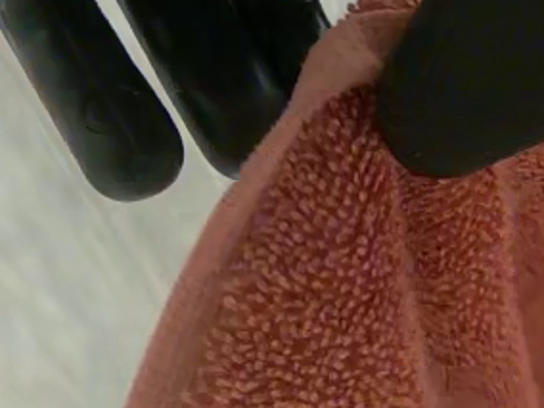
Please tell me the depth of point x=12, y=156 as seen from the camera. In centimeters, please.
69.1 centimeters.
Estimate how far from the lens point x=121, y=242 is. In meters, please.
0.723 meters.
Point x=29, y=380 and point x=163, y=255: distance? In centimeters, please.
16.1 centimeters.
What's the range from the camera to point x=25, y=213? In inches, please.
27.3 inches.
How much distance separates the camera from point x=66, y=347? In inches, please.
27.6 inches.
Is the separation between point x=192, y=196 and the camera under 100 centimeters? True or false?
True.
